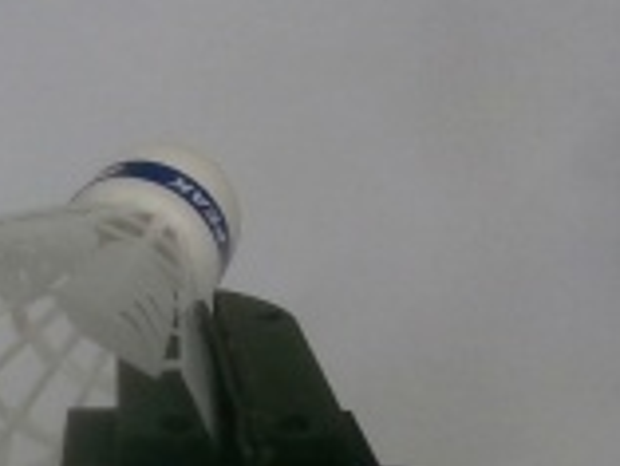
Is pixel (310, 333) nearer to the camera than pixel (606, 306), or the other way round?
Pixel (310, 333).
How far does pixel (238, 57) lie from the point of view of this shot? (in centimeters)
Around 40.6 cm.
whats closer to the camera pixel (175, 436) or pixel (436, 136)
Pixel (175, 436).
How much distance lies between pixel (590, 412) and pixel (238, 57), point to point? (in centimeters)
Around 22.4 cm.
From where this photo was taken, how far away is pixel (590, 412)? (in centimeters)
Around 41.1 cm.
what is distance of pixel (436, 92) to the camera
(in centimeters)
Around 44.2 cm.
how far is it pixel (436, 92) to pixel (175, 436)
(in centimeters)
Around 37.7 cm.
